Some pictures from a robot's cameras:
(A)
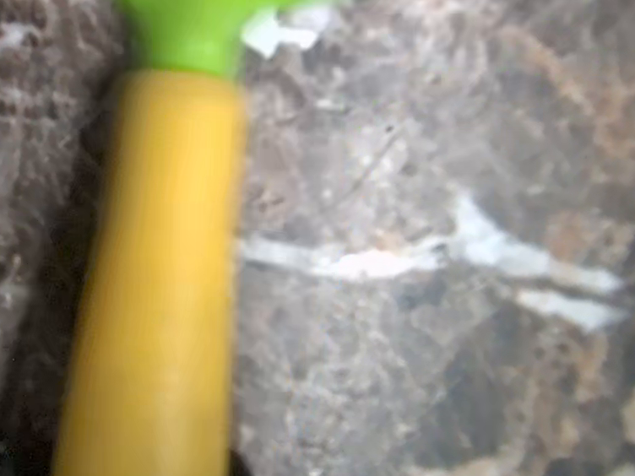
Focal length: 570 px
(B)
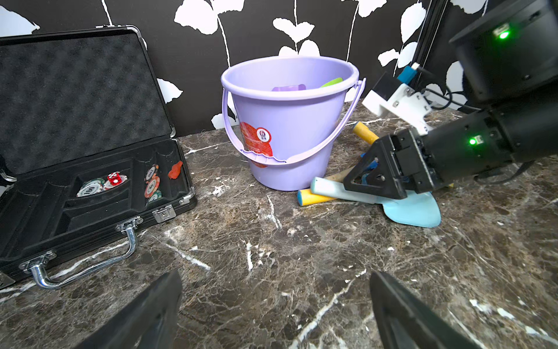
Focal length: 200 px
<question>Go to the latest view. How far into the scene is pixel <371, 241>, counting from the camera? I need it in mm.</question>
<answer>The camera is 278 mm from pixel <371, 241>.</answer>
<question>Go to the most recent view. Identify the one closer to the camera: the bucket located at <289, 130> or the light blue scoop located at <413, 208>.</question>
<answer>It's the bucket.</answer>
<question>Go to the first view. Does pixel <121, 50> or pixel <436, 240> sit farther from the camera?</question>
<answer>Pixel <436, 240> sits farther back.</answer>
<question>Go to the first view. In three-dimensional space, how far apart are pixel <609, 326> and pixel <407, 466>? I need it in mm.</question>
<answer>Just about 39 mm.</answer>
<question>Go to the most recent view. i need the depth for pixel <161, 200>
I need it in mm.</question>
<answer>I'd say 302 mm.</answer>
